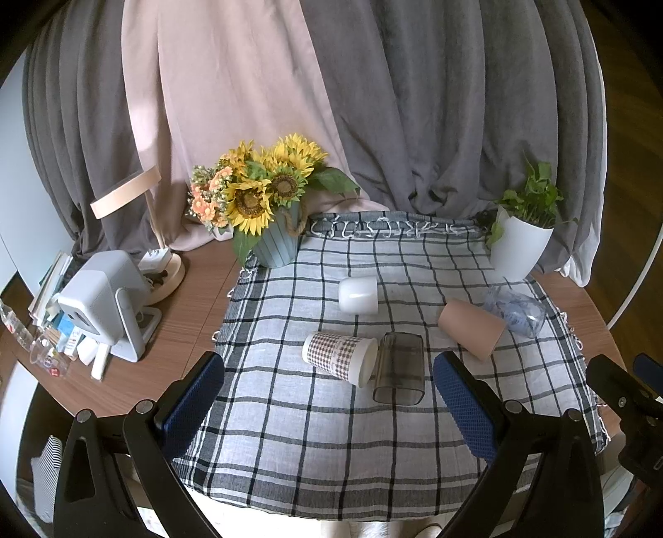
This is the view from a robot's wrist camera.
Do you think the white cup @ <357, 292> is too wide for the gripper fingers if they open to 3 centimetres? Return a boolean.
true
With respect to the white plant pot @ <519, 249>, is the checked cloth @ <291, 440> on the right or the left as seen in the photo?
left
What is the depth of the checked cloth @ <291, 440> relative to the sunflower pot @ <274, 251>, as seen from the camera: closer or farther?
closer
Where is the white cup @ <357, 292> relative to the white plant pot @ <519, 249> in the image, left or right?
left
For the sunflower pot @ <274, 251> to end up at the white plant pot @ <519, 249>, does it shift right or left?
right
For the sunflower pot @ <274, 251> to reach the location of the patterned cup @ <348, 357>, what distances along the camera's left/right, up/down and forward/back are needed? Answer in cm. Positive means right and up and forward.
[14.1, -16.4, -21.6]
